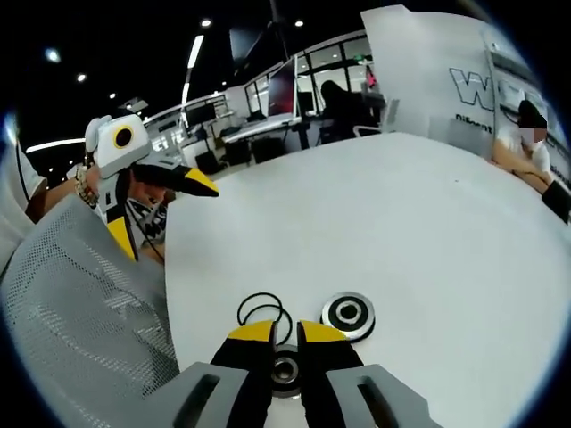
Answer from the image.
[request] From the camera, how far is the spot at (336, 155)?
[reply] 51.9 centimeters
[request] the camera and the spot at (343, 70) more than 110 centimeters apart? Write 1 for yes and 0 for no.
[reply] 1
[request] Which is more close to camera, the spot at (310, 88) or the spot at (412, 298)?
[reply] The spot at (412, 298)
[request] Camera-wise, the spot at (375, 112) or the spot at (283, 292), which is closer?
[reply] The spot at (283, 292)
[request] Need depth of the spot at (394, 185) from the camera.
[reply] 31.8 centimeters
